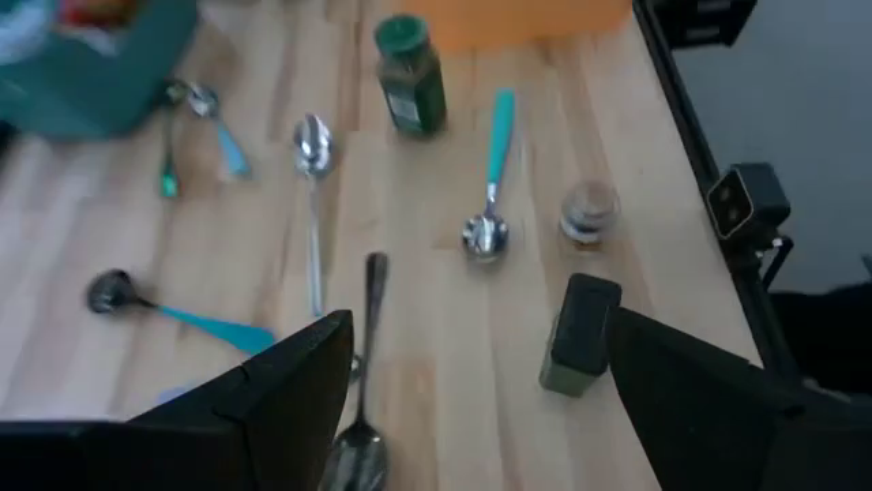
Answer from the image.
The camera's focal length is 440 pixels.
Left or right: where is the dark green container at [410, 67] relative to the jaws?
Left

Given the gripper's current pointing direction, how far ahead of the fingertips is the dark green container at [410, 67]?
28.6 cm

